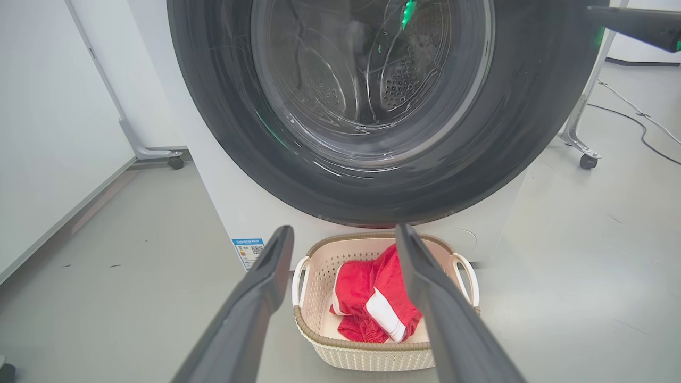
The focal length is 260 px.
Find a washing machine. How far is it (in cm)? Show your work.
Position in the image: (313, 94)
Edges: (184, 134), (555, 134)
Span in pixels = 555 - 184 = 371 px
True span ≈ 53.2 cm
Depth = focal length · true span / span in pixels = 260 · 53.2 / 371 = 37.3 cm
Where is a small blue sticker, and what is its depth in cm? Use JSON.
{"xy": [249, 246], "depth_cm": 56.6}
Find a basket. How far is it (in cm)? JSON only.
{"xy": [353, 355], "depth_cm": 35.8}
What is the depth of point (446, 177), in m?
0.389
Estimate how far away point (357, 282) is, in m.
0.419
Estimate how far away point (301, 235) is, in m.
0.529
